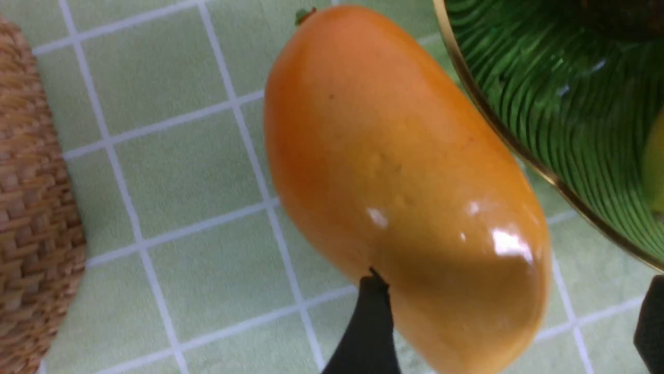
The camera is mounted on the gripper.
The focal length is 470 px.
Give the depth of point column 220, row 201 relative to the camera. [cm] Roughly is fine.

Roughly 17 centimeters

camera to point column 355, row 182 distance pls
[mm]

Roughly 122 millimeters

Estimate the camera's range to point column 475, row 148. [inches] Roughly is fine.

Roughly 5 inches

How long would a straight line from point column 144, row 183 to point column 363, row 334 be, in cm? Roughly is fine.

Roughly 12 centimeters

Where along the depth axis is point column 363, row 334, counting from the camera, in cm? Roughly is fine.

Roughly 9 centimeters

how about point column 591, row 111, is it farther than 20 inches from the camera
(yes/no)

No

